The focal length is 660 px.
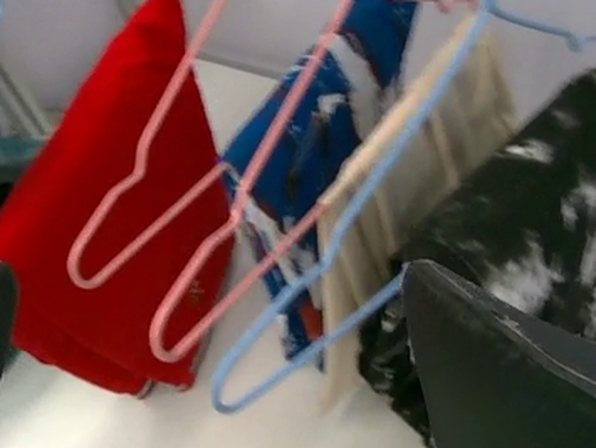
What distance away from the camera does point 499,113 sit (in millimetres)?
568

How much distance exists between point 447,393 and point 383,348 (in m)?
0.355

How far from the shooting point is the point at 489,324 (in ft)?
0.361

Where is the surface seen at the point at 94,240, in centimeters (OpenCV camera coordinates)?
(-15.9, 1.3, 50.3)

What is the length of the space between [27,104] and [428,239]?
2.527 feet

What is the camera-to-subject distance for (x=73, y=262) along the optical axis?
0.479 meters

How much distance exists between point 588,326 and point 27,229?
0.463 meters

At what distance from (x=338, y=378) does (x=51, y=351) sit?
23.8cm

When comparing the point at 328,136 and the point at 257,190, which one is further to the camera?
the point at 328,136

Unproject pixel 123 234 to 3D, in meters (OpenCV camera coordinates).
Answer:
(-0.143, 0.008, 0.527)

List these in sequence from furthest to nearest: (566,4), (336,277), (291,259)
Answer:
(566,4) → (291,259) → (336,277)

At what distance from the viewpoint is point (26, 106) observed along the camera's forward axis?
3.095 feet

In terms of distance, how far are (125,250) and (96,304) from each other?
49 millimetres

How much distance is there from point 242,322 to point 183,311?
99mm

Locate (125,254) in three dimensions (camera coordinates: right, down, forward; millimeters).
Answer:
(-139, 24, 518)

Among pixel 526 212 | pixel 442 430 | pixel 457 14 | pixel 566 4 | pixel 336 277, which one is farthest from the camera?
pixel 457 14

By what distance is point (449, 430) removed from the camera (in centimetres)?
12.9

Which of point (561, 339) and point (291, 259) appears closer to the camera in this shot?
point (561, 339)

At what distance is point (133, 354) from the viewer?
1.916 ft

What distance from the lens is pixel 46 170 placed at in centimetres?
46.8

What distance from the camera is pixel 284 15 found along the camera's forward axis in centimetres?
90.8

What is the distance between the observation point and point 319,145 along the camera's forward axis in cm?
52.6

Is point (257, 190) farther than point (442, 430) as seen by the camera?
Yes
